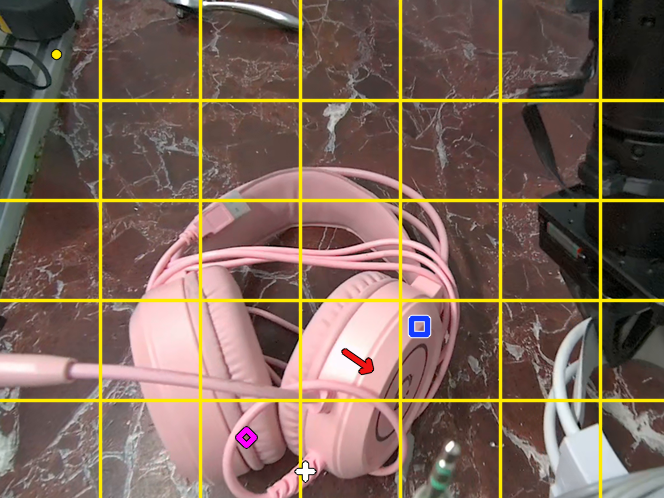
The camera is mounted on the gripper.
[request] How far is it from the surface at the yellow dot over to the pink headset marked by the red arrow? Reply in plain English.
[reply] Straight-line distance, the surface at the yellow dot to the pink headset marked by the red arrow: 0.498 meters.
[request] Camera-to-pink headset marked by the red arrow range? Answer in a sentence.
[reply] From where the picture was taken, the pink headset marked by the red arrow is about 0.187 meters away.
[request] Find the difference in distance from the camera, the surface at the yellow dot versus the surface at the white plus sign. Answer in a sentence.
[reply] The distance from the camera to the surface at the yellow dot minus the distance to the surface at the white plus sign comes out to 0.333 meters.
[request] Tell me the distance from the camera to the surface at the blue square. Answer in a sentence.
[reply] The photo places the surface at the blue square at a depth of 0.204 meters.
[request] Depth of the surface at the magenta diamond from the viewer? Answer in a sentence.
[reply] From the viewpoint of this photo, the surface at the magenta diamond is 0.205 meters away.
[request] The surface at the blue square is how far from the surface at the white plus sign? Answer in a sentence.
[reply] The real-world distance between the surface at the white plus sign and the surface at the blue square is approximately 0.080 meters.
